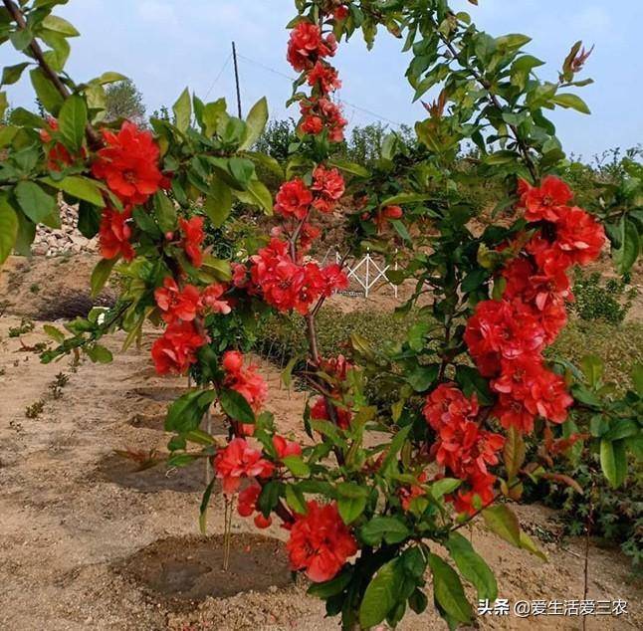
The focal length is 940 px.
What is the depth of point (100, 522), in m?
2.877
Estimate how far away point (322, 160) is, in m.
1.888
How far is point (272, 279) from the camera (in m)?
1.636
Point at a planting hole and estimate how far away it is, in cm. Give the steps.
Pixel: (204, 567)
Opposite edges: (120, 573), (286, 563)
Span in pixels = √((286 − 120)² + (573 − 563)²) = 166 px
True span ≈ 46.0 cm
Distance = focal length × true span / span in pixels = 940 × 46.0 / 166 = 260.5 cm
